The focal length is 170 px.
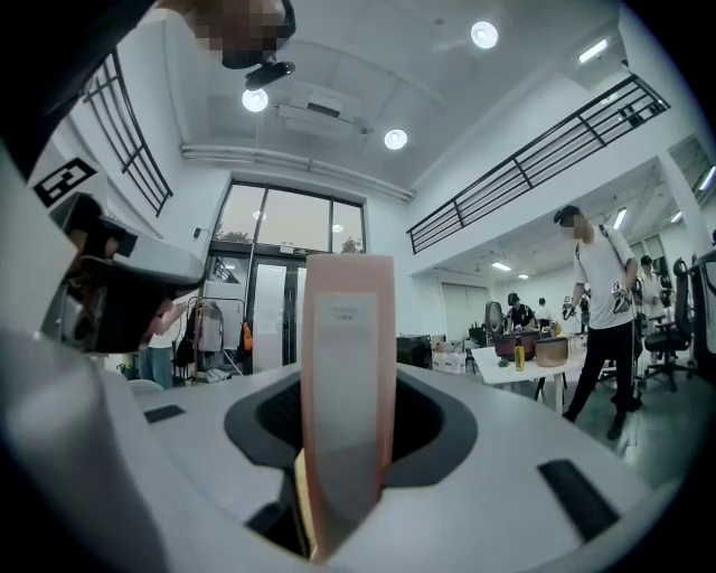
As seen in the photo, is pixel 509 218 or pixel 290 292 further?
pixel 290 292

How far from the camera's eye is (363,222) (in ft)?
13.835

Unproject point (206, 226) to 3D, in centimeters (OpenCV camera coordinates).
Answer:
(-278.9, -102.5, 241.5)

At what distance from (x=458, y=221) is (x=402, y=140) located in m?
2.048

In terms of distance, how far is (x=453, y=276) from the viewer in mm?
4671

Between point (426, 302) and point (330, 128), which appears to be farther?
point (426, 302)

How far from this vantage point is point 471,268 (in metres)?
4.119

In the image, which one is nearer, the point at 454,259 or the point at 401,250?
the point at 454,259

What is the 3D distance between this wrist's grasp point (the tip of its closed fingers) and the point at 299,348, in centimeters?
321.8

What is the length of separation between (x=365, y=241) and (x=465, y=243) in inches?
88.12

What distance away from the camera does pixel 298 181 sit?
3.480 m

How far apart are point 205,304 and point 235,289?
68.8 cm

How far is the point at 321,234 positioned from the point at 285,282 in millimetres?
1369

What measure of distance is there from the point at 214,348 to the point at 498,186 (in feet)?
17.467

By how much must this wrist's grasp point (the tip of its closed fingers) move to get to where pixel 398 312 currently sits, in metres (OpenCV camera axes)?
(0.900, 0.613, 3.478)

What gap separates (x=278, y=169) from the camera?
3.265m

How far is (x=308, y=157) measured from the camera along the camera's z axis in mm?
3554

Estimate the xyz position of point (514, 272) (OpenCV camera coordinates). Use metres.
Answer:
(4.686, -0.290, 4.001)

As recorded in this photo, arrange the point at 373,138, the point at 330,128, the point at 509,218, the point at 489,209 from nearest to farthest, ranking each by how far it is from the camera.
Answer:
1. the point at 509,218
2. the point at 489,209
3. the point at 330,128
4. the point at 373,138

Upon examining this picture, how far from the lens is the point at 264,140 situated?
3.146m

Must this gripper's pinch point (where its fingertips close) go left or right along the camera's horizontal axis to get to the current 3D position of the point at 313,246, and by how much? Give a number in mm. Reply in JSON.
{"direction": "left", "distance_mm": 945}

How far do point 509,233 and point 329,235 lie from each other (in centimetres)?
347.7

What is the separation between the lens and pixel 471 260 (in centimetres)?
329.9

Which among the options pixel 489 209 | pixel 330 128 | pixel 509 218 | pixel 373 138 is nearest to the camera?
pixel 509 218

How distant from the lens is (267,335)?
274.9 centimetres

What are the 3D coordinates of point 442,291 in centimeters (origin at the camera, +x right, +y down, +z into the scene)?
(229.4, 25.3, 429.5)

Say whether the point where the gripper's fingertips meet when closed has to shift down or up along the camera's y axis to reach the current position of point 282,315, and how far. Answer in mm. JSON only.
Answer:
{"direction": "down", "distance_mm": 555}
